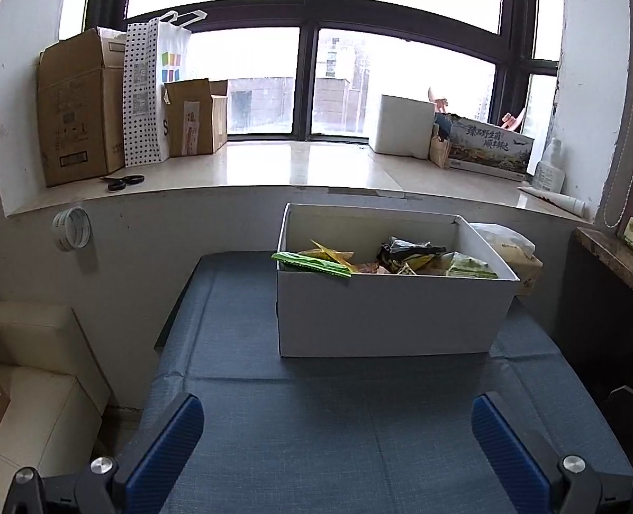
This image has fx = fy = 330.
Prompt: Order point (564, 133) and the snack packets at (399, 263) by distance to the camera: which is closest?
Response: The snack packets at (399, 263), I think.

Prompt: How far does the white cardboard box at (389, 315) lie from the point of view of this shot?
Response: Somewhere near 0.35 meters.

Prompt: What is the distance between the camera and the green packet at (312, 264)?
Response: 0.33 meters or so.

